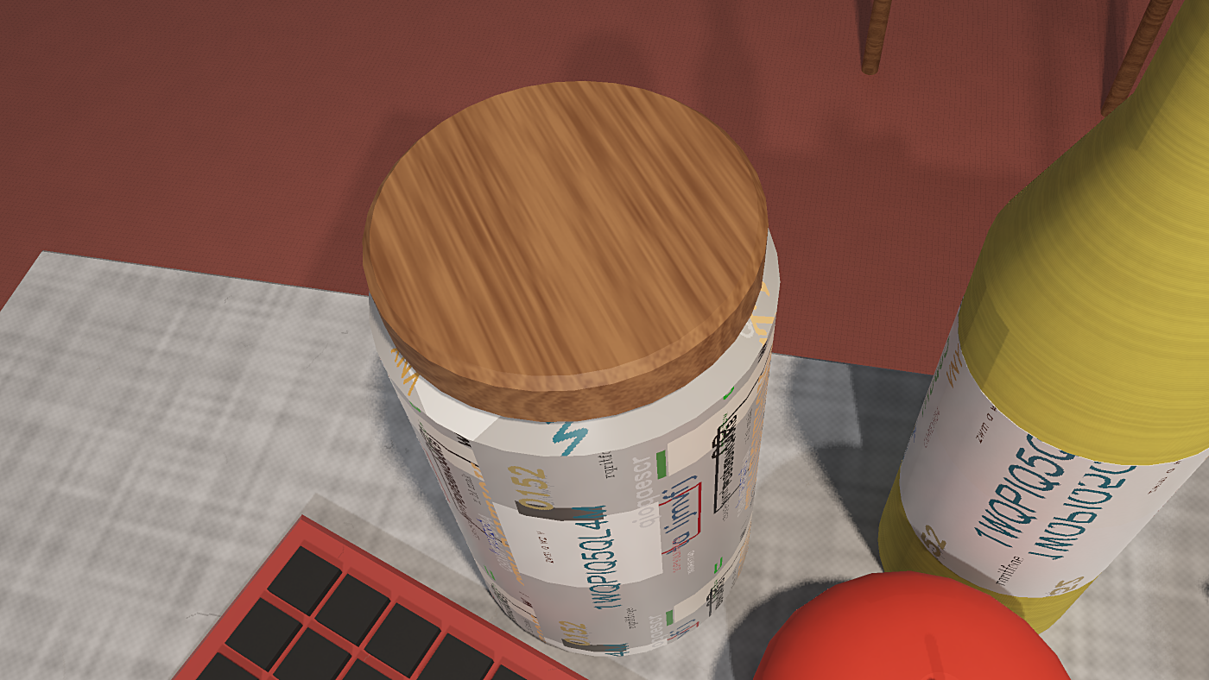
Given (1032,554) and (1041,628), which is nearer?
(1032,554)

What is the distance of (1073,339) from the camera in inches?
7.13

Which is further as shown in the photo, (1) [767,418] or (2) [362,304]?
(2) [362,304]

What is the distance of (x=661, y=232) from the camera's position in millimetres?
193

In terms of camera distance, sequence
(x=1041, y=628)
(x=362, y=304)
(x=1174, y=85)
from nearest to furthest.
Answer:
(x=1174, y=85), (x=1041, y=628), (x=362, y=304)

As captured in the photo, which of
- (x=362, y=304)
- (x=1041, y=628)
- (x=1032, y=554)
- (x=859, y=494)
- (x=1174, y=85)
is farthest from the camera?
(x=362, y=304)

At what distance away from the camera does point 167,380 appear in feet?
1.212

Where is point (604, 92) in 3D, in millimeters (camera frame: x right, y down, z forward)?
(0, -54, 217)

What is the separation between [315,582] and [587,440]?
0.151m

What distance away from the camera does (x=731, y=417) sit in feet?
0.675

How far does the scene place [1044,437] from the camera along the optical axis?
20.2 centimetres

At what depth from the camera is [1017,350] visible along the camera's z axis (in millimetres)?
192

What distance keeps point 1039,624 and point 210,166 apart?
1612 mm

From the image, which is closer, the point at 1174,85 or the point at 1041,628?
the point at 1174,85

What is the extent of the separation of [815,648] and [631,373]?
0.318 feet

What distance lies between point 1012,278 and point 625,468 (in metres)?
0.084

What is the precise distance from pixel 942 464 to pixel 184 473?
0.253m

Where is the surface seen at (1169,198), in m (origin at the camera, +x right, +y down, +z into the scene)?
(0.092, -0.023, 0.160)

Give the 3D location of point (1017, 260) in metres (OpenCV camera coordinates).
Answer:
(0.079, -0.015, 0.190)

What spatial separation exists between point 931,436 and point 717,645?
0.099 metres

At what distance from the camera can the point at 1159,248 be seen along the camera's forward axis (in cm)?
16.5

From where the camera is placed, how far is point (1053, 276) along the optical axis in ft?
0.594

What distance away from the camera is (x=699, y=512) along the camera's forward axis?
0.230 m
